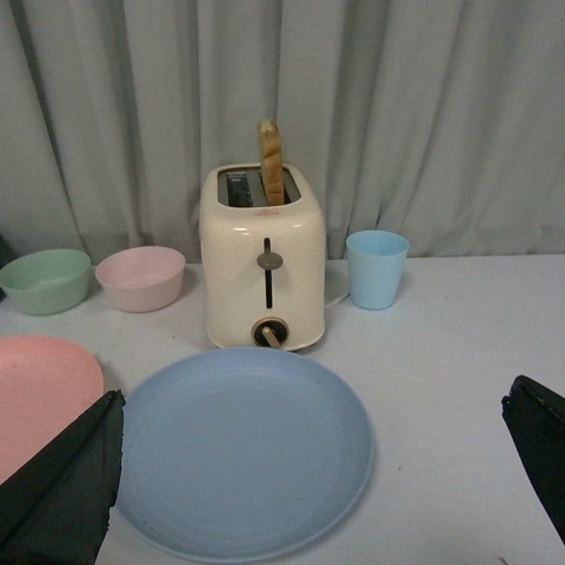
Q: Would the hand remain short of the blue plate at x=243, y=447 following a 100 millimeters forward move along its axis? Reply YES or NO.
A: YES.
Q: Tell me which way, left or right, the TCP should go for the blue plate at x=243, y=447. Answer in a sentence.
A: For alignment with the blue plate at x=243, y=447, the direction of travel is left.
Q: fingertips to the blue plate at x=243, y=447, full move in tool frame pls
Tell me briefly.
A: It's 22 millimeters left, 257 millimeters down and 209 millimeters forward.
